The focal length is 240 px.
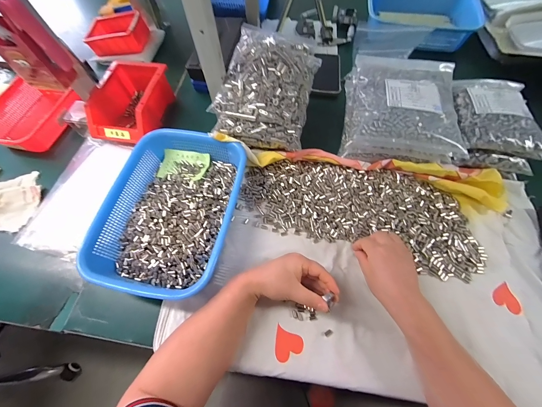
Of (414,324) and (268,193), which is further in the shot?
(268,193)

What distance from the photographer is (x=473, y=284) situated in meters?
0.391

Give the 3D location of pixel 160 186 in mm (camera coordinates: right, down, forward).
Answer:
(-211, -32, 456)

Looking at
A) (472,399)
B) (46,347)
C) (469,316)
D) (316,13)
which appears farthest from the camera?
(46,347)

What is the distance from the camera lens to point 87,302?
0.389 meters

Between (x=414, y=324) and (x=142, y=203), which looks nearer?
(x=414, y=324)

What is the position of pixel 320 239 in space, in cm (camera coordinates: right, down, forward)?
(8.9, 6.6, 43.1)

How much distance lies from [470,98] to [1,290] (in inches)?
35.38

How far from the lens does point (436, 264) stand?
40.6 cm

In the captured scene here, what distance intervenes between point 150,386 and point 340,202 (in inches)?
15.07

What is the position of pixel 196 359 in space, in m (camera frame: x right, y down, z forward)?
(-0.092, 0.191, 0.294)

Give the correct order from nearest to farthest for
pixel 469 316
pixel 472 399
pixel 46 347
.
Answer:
1. pixel 472 399
2. pixel 469 316
3. pixel 46 347

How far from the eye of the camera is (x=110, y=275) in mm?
365

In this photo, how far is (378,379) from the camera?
1.099ft

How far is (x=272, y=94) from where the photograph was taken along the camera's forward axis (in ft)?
1.349

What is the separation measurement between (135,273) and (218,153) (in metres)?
0.258

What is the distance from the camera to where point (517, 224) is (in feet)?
1.424

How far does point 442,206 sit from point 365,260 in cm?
20.4

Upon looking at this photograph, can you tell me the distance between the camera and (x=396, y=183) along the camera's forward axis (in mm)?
458

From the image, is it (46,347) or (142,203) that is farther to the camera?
(46,347)

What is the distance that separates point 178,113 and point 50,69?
0.232 metres

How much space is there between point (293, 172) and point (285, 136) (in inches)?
2.87

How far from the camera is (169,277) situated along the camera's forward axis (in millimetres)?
375
